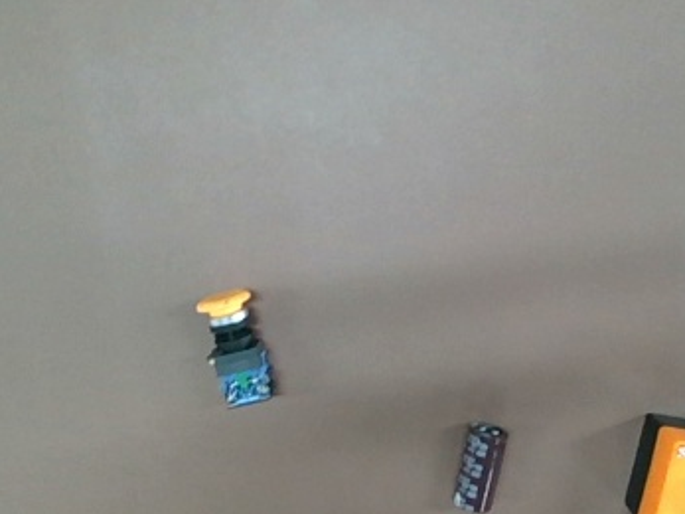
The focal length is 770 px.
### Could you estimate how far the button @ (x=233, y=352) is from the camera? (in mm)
543 millimetres

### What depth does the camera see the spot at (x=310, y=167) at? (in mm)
548 millimetres

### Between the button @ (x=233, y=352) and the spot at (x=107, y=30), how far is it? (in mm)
237 millimetres

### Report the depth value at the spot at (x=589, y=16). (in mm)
524 millimetres

